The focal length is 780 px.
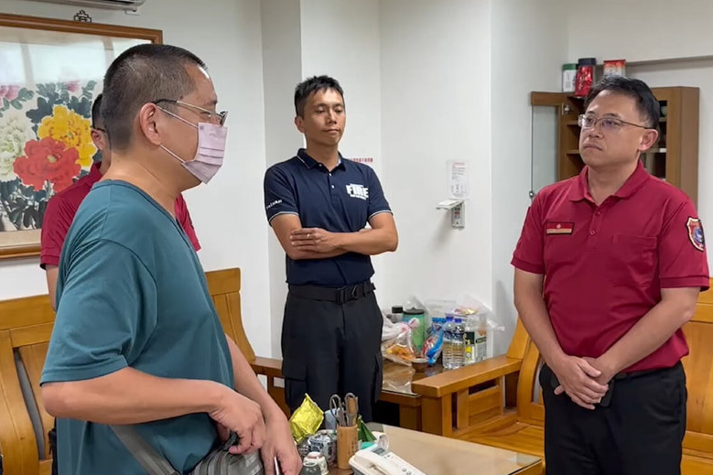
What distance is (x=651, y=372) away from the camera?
1985mm

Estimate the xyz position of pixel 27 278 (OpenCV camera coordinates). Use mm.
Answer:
(-1231, 154, 2913)

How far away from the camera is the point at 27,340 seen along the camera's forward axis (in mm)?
2770

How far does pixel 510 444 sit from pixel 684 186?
1.46 metres

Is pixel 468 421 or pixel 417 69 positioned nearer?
pixel 468 421

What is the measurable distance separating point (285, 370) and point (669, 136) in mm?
2000

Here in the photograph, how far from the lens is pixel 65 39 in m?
2.98

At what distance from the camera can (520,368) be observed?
11.0 feet

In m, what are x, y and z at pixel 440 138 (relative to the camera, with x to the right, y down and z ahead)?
(0.40, -0.47, 3.71)

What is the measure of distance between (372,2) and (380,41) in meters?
0.19

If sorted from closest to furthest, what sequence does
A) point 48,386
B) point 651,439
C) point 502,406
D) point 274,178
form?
point 48,386 < point 651,439 < point 274,178 < point 502,406

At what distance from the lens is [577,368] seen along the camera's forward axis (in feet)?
6.59

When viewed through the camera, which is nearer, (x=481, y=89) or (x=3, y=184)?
(x=3, y=184)

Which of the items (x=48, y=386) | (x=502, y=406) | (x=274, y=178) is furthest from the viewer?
(x=502, y=406)

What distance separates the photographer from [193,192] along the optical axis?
11.2 feet

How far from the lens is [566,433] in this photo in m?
2.08

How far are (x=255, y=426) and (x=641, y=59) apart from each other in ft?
10.3

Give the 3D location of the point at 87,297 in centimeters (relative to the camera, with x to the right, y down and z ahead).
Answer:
(-37, 8, 107)

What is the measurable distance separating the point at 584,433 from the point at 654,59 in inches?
90.1

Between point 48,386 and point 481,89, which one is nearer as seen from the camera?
point 48,386

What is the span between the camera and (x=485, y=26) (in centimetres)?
349

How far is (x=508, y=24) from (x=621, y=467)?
2.23 metres

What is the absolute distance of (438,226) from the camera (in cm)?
374
